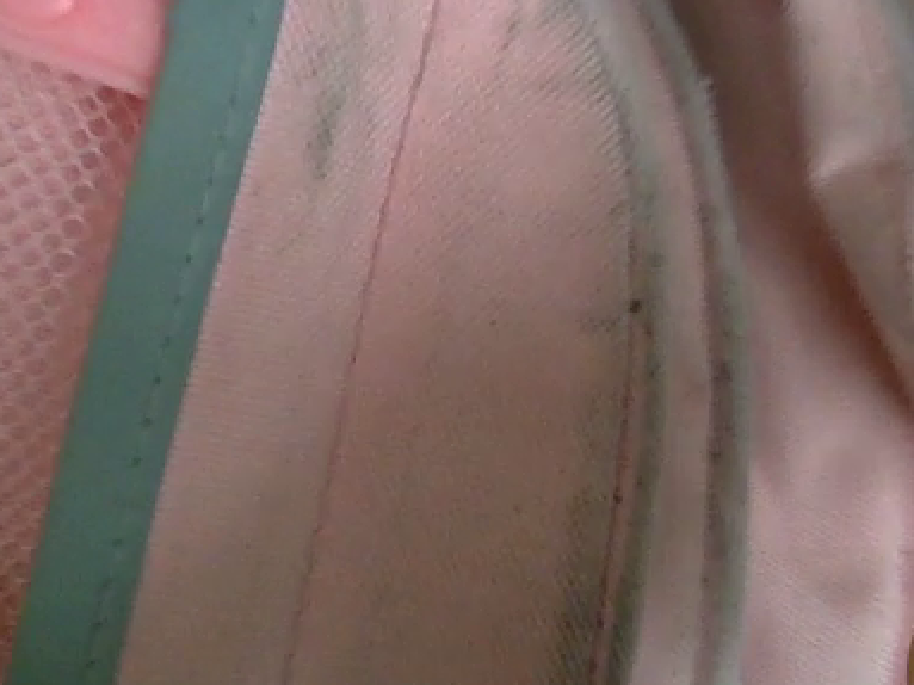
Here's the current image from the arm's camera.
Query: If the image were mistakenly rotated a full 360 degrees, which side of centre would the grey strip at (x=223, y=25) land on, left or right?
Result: left
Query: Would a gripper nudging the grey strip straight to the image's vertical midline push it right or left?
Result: right
